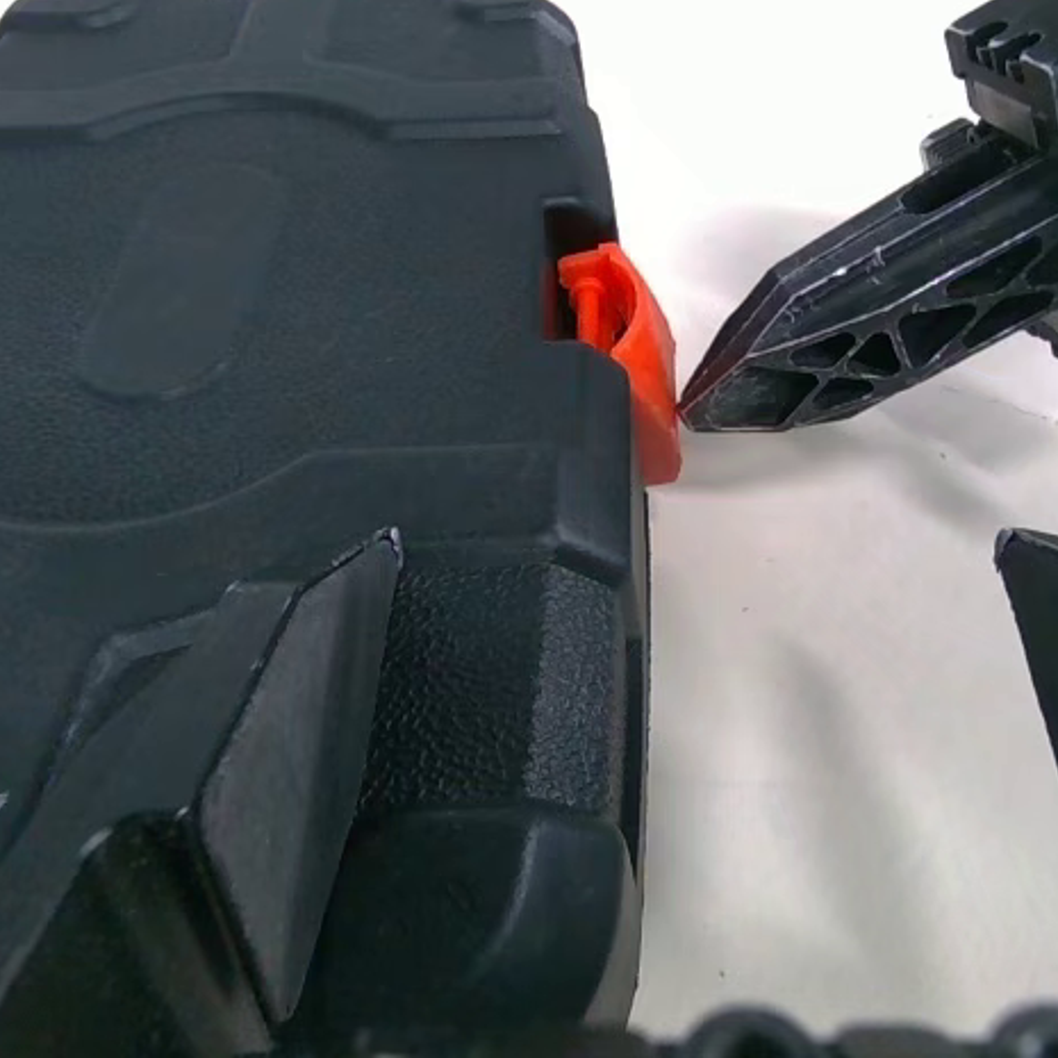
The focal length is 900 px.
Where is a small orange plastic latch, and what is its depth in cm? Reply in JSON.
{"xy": [617, 312], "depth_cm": 15.2}
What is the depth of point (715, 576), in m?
0.181
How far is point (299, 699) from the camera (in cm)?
7.5
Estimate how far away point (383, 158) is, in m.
0.161
